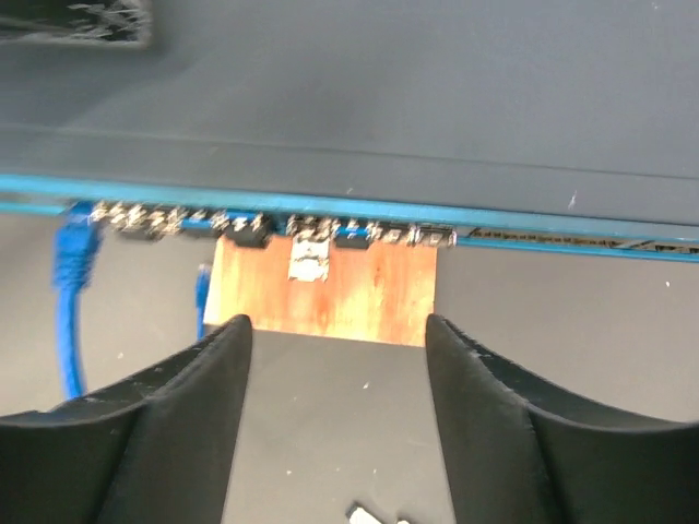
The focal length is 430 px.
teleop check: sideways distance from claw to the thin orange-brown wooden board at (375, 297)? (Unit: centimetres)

The lateral shift required before the jaws line up with the thin orange-brown wooden board at (375, 297) is 3.0 cm to the right.

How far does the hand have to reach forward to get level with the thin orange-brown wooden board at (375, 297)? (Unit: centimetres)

Along the gripper's pointing direction, the thin orange-brown wooden board at (375, 297) lies ahead of the fingertips by 17.0 cm.

